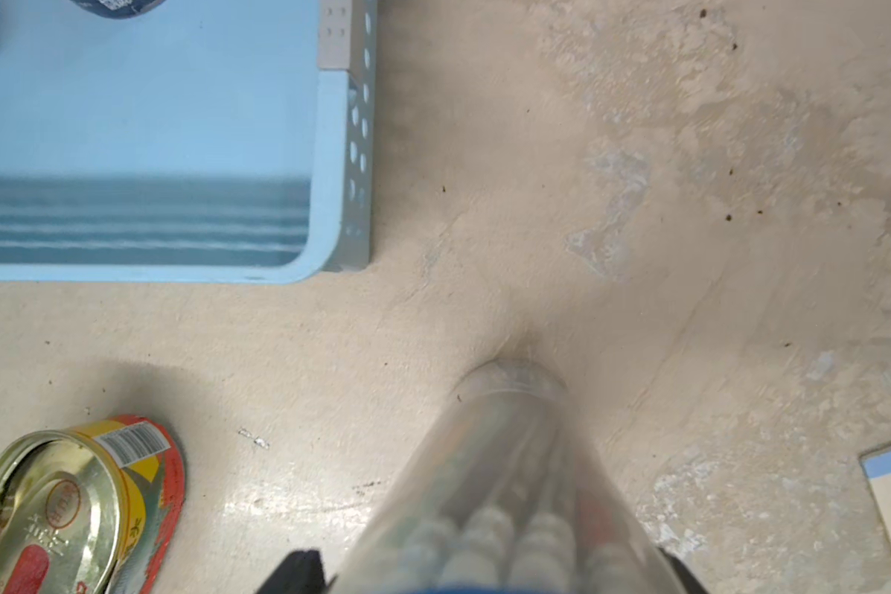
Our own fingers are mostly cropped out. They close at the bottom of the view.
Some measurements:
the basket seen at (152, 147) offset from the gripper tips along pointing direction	7.8 in
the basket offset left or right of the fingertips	Left 6.8 in
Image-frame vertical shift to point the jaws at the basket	Up
